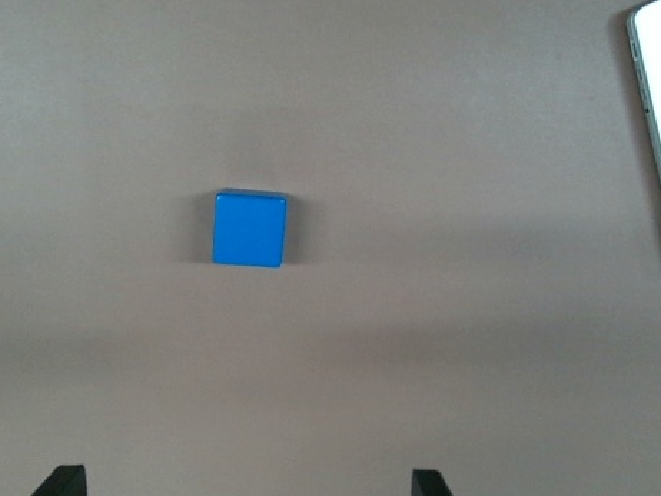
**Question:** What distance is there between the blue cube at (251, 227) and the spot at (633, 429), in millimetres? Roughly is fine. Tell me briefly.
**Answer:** About 391 millimeters apart.

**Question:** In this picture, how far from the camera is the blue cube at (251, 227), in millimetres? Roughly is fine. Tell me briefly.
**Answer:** Approximately 387 millimeters.

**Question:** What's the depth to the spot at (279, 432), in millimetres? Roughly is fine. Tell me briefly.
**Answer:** Approximately 469 millimeters.

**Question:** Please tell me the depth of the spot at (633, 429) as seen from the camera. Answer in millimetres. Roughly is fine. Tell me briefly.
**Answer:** Roughly 505 millimeters.

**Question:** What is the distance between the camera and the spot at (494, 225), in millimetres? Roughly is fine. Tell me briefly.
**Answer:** The spot at (494, 225) sits about 456 millimeters away.

